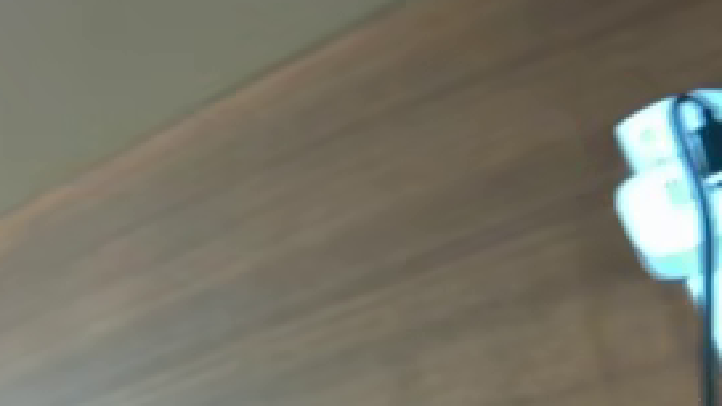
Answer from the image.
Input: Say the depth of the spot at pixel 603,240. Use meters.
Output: 0.486
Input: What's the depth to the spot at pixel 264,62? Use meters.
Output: 0.684
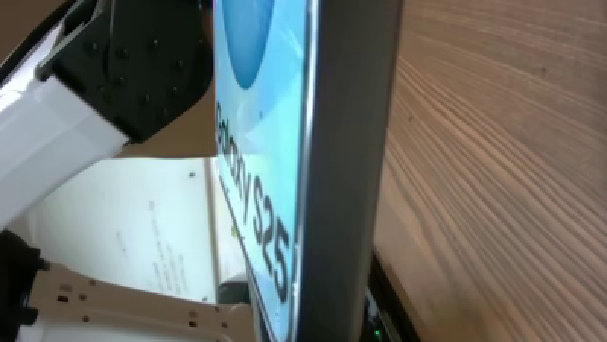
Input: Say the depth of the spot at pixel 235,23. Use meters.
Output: 0.074
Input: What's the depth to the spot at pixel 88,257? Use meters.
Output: 2.974
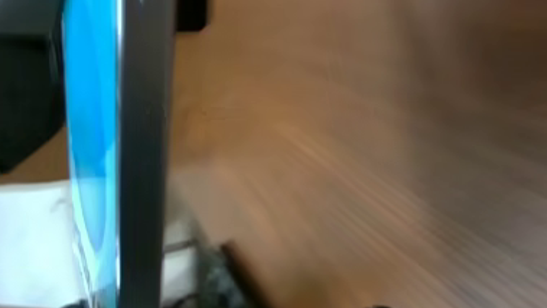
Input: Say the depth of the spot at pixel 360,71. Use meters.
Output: 0.309
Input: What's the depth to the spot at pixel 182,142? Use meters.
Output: 0.812
